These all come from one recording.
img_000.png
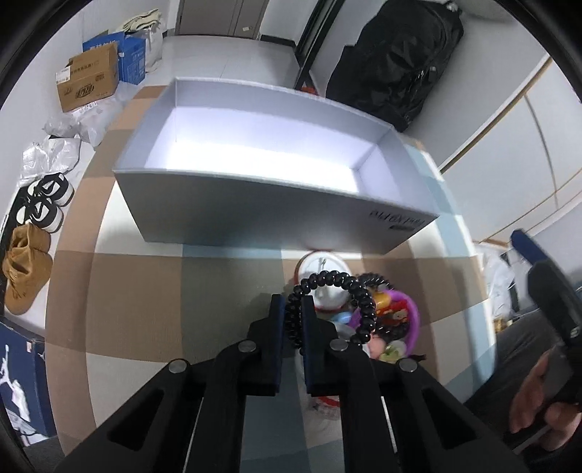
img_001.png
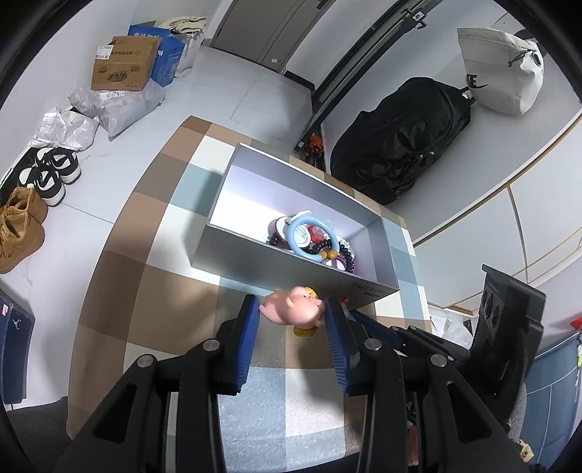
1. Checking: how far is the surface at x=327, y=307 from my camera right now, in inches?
4.4
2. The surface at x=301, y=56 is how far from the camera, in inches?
64.4
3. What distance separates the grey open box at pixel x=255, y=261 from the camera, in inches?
6.1
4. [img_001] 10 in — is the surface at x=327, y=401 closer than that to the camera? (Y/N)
Y.
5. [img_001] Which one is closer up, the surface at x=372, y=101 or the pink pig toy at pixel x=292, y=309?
pink pig toy at pixel x=292, y=309
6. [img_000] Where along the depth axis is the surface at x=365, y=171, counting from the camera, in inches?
7.8
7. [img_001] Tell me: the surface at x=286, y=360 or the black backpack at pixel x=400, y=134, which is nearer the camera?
surface at x=286, y=360
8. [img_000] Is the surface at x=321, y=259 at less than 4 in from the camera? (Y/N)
N.
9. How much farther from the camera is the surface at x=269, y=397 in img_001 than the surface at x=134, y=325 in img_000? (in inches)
2.0
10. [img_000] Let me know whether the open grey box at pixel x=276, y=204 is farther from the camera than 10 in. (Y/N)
N.
